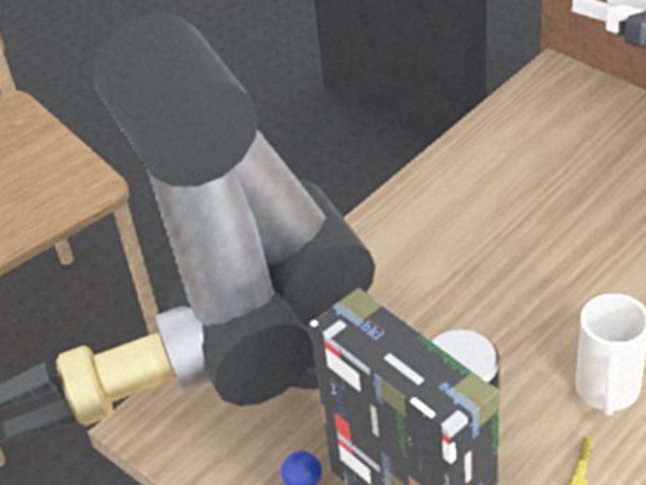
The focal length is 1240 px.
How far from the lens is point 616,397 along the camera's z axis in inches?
47.54

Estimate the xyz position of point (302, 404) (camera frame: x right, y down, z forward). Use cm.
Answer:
(-2.1, 16.6, 126.6)

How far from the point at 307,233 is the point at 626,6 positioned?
1.288ft

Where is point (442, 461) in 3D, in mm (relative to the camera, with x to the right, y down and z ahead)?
(97, 178, 995)

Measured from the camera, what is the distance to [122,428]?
1.27 m

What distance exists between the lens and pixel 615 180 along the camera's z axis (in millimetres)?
1459

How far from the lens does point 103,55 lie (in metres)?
1.04

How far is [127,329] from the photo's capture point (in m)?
2.61

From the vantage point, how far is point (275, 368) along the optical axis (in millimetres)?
1157

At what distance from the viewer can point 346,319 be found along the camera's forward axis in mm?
1050

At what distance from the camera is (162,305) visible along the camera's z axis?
265.1 cm

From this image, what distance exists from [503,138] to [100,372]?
62.6cm

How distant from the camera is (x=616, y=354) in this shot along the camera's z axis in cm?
116.1

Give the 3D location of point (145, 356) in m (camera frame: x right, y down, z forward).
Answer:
(-0.164, 0.106, 1.154)

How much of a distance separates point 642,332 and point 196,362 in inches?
17.07
